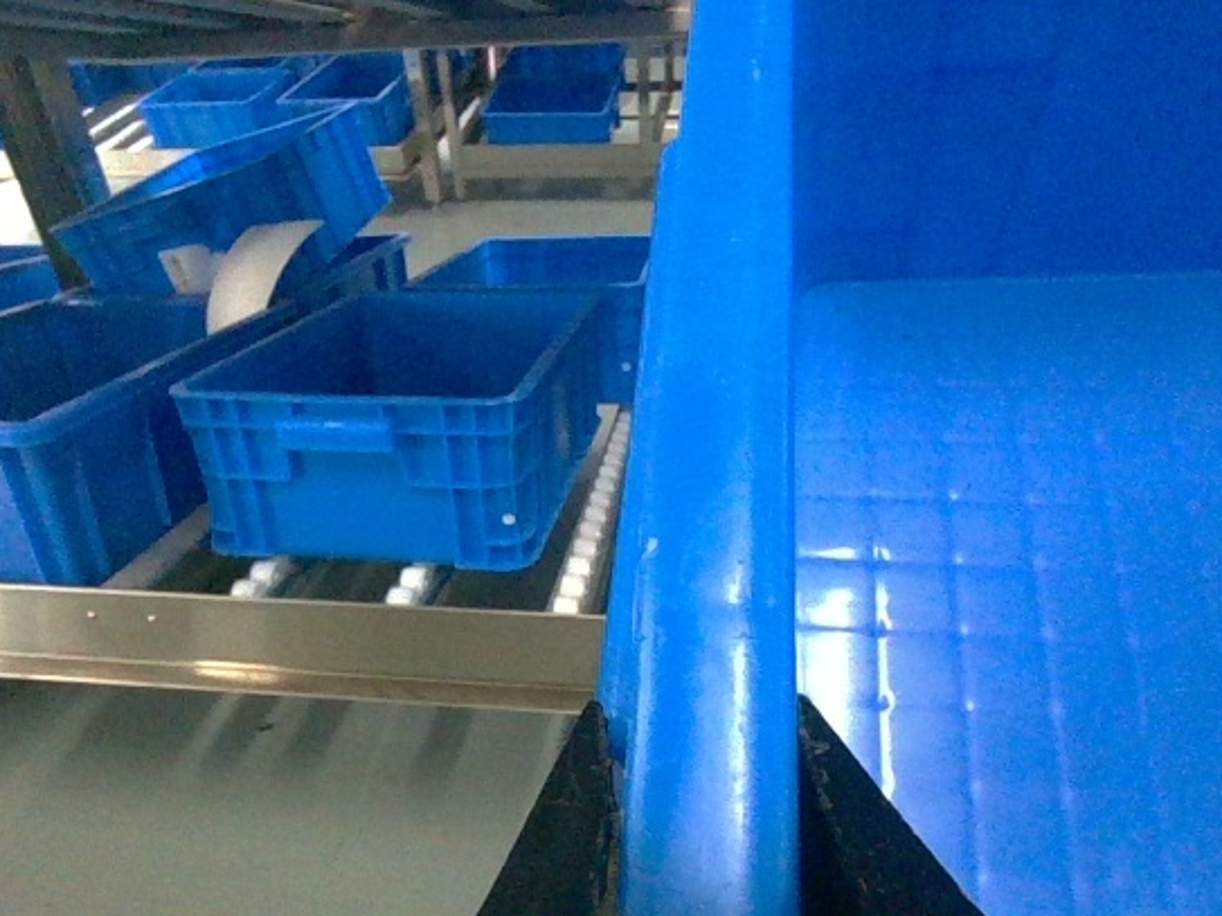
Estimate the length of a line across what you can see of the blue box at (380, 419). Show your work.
True size ≈ 39.3 cm
Edges: (173, 406), (593, 434)
Size in the image = √((593 − 173)² + (434 − 406)²) = 421 px
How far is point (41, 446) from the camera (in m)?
0.698
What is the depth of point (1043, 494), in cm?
26.7
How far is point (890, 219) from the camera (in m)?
0.290
